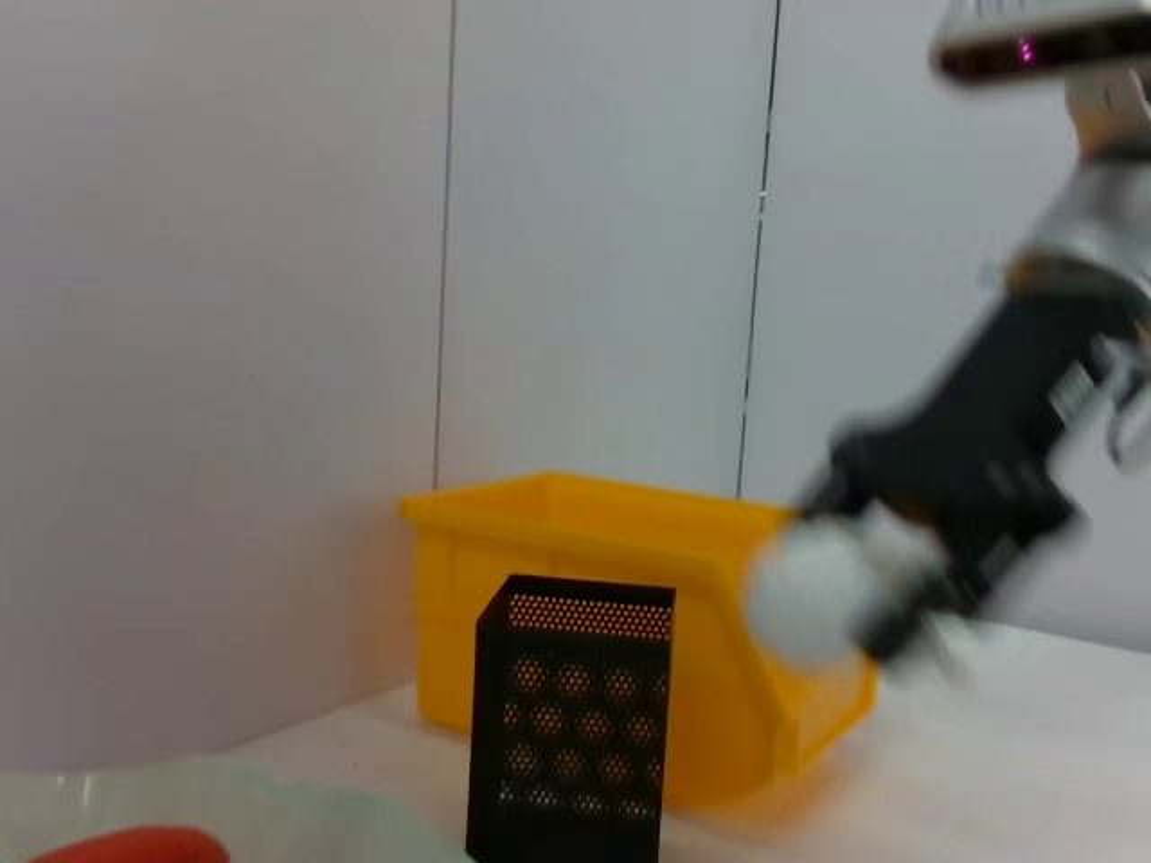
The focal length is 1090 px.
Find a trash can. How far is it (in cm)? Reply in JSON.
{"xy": [594, 574], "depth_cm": 49.8}
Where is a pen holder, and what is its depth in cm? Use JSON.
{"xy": [567, 738], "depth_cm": 39.4}
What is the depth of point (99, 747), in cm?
47.1
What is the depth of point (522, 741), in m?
0.396
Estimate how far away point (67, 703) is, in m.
0.455
